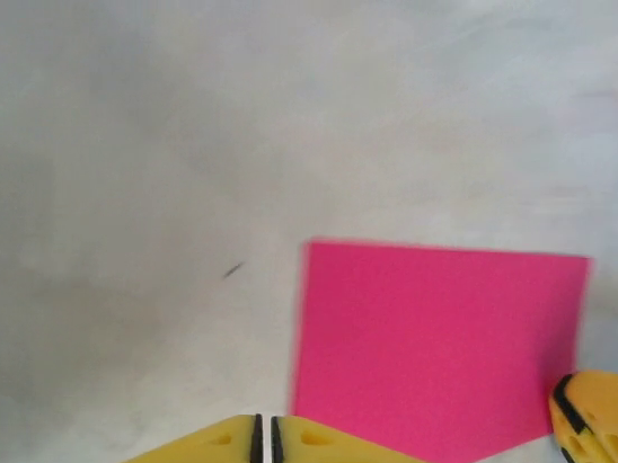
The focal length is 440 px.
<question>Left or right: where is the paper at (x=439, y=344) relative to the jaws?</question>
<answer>It's right for the paper at (x=439, y=344).</answer>
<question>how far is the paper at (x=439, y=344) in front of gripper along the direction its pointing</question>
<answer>7.6 cm more.</answer>
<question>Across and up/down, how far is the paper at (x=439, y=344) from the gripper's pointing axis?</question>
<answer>Move 6.9 cm to the right and 3.0 cm down.</answer>
